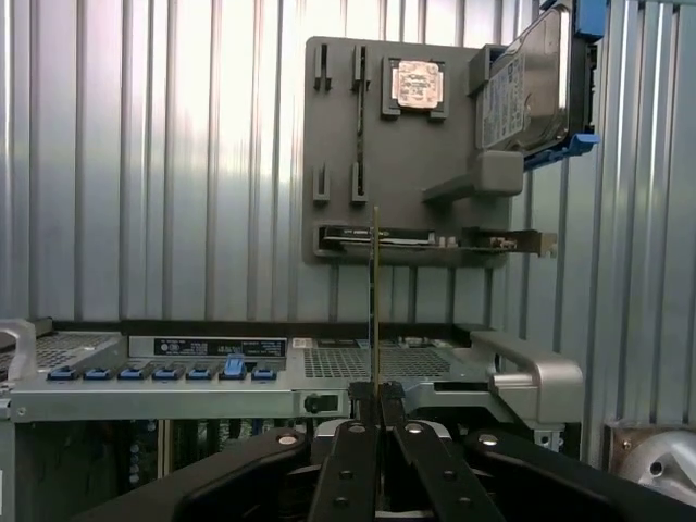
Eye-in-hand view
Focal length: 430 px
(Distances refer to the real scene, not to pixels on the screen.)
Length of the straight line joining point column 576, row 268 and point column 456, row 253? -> 13.8 cm
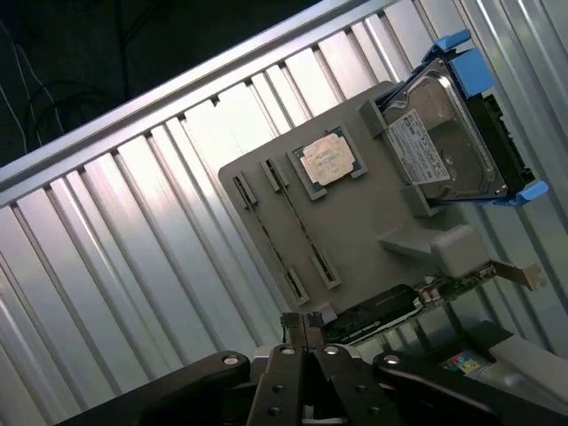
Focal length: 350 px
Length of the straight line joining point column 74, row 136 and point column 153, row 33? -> 101.0 cm
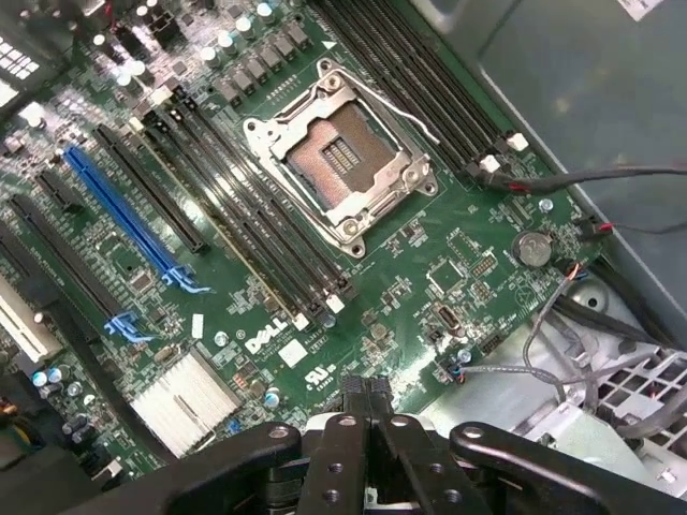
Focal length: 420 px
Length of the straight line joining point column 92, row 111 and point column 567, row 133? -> 26.6 cm
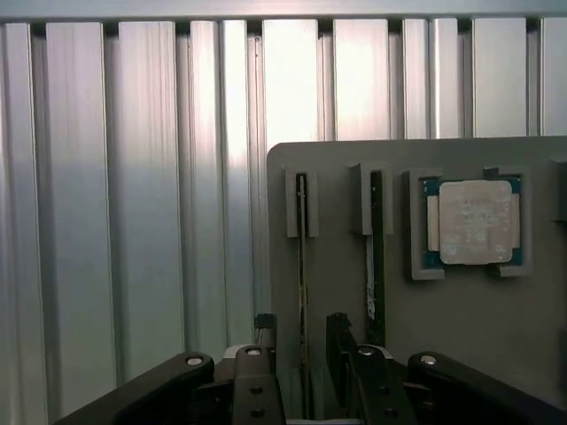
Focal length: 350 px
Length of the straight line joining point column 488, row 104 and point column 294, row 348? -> 17.6 cm
